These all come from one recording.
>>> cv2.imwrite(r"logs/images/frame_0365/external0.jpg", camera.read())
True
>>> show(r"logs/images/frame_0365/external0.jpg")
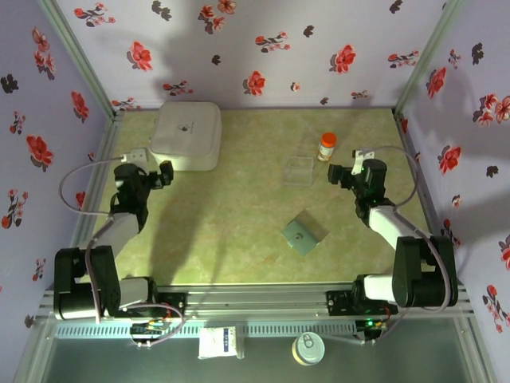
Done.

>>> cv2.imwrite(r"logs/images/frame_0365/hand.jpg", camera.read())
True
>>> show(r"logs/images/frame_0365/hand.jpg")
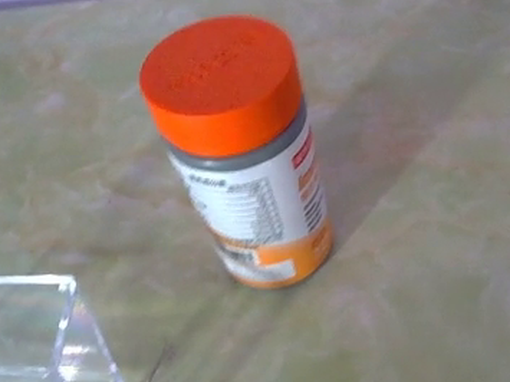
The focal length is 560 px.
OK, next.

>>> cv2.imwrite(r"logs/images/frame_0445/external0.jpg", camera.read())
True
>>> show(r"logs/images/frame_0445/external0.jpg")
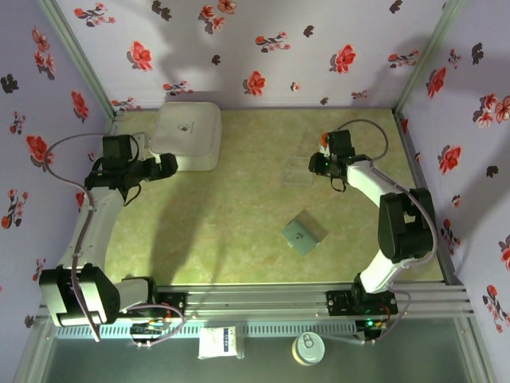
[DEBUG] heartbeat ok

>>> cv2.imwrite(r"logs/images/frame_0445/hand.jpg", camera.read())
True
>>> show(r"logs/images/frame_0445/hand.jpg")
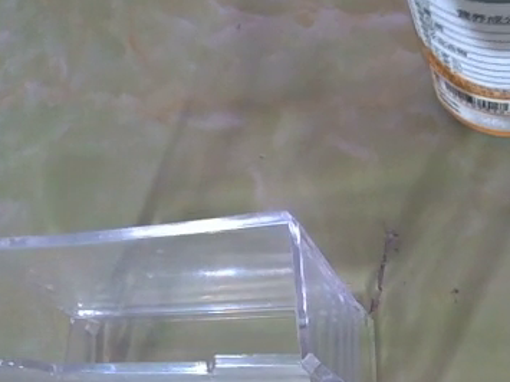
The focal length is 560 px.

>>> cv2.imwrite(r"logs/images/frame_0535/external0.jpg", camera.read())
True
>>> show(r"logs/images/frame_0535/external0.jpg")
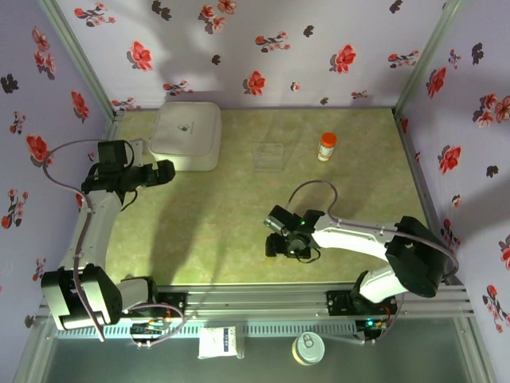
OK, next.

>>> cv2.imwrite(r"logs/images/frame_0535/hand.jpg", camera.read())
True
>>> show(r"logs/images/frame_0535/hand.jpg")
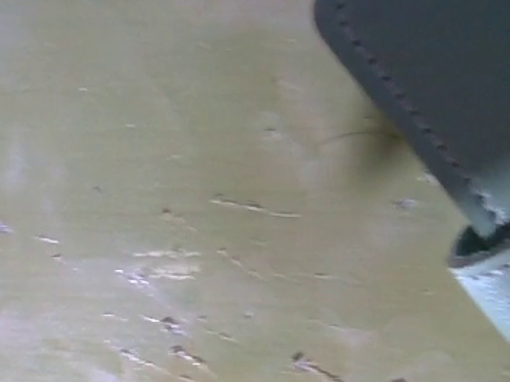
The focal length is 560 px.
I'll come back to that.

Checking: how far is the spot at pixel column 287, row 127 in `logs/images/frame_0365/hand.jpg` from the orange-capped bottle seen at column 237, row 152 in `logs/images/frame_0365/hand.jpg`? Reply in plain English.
1.8 centimetres or so.
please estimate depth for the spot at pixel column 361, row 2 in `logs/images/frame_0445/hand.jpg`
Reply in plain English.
Roughly 19.6 centimetres from the viewpoint.
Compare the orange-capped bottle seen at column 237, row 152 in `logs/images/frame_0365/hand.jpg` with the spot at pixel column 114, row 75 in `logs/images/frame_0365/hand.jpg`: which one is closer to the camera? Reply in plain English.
the orange-capped bottle seen at column 237, row 152 in `logs/images/frame_0365/hand.jpg`
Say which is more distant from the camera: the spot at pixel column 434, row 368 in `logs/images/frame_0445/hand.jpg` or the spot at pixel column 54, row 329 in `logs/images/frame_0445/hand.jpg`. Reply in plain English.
That's the spot at pixel column 54, row 329 in `logs/images/frame_0445/hand.jpg`.
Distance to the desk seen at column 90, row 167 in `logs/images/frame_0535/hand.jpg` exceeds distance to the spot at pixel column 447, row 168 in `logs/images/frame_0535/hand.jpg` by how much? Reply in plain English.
3.6 centimetres behind.
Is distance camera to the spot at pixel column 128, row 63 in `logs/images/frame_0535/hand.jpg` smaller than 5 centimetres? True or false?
False.
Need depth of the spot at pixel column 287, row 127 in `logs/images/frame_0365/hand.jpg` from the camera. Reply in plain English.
Somewhere near 18.4 centimetres.
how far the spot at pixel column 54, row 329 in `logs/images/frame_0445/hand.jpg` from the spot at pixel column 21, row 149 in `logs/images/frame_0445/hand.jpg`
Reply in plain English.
Estimated: 7.6 centimetres.
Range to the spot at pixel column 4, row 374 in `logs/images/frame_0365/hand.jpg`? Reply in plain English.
Maybe 25.4 centimetres.
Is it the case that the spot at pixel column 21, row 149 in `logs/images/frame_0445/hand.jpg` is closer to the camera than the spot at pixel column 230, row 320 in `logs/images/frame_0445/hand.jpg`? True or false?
False.
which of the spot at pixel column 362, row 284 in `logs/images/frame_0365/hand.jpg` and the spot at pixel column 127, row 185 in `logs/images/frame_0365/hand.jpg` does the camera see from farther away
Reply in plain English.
That's the spot at pixel column 127, row 185 in `logs/images/frame_0365/hand.jpg`.
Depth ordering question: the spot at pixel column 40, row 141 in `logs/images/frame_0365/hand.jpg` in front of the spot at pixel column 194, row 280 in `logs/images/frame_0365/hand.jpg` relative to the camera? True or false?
False.
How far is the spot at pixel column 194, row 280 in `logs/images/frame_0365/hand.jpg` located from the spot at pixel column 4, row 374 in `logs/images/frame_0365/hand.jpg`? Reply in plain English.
Somewhere around 8.9 centimetres.
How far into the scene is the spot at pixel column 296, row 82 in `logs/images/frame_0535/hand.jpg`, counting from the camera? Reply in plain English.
I'd estimate 9.5 centimetres.
